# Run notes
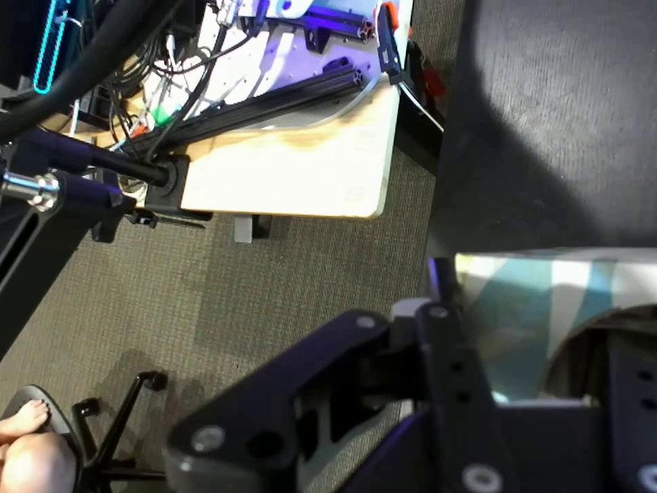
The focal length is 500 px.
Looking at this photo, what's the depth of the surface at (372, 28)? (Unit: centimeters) 61.3
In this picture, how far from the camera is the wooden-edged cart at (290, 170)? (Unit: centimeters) 66.7
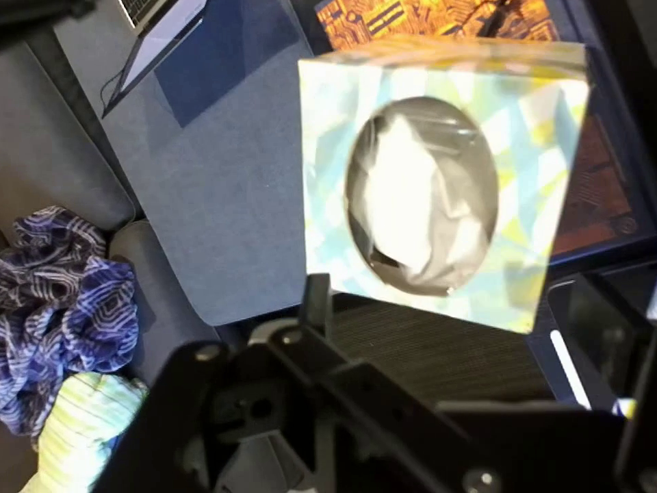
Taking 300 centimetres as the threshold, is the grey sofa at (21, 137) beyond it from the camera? No
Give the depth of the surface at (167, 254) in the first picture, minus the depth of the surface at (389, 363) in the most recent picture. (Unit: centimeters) 47.6
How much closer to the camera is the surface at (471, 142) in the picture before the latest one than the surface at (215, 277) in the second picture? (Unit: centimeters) 51.0
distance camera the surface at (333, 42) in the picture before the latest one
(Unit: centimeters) 64.8
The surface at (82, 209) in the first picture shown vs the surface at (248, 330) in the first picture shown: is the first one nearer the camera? Yes
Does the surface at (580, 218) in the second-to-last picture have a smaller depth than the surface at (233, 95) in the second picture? Yes
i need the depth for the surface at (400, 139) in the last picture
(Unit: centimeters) 20.2
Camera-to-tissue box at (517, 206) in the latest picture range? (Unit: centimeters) 19.2
